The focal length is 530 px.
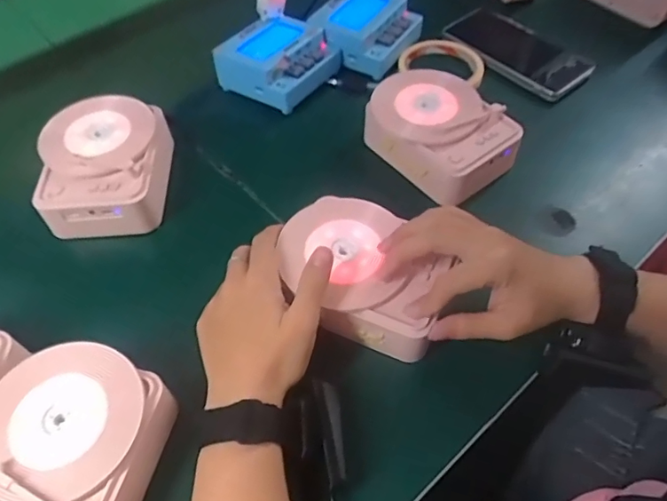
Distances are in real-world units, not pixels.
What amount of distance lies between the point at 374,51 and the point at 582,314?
1.171 feet

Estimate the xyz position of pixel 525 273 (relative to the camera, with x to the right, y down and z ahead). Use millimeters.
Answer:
(127, 15, 349)

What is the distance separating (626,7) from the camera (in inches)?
24.91

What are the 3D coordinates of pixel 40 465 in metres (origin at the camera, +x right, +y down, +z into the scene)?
(-0.175, 0.128, 0.315)

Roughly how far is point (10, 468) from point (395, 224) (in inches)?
11.90

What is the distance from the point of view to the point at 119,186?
451mm

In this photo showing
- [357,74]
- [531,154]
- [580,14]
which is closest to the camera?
[531,154]

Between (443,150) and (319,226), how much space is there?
137mm

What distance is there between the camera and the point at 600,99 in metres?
0.565

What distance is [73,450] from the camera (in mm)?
322

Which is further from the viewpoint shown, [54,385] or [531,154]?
[531,154]

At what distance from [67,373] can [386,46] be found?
0.451 metres

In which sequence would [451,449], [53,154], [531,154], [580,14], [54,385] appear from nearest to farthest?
[54,385] < [451,449] < [53,154] < [531,154] < [580,14]

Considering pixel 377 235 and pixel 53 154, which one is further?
pixel 53 154

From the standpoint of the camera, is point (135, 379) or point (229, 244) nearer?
point (135, 379)

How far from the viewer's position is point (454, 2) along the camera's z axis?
0.846 meters

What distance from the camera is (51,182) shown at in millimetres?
452

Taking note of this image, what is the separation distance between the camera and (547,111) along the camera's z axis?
0.555 metres

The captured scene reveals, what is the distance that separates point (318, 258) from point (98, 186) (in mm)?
222

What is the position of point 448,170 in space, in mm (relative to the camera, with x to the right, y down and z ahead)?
(101, -70, 465)

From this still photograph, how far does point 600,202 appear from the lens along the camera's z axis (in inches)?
19.02

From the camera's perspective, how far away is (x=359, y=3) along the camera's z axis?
0.630 metres
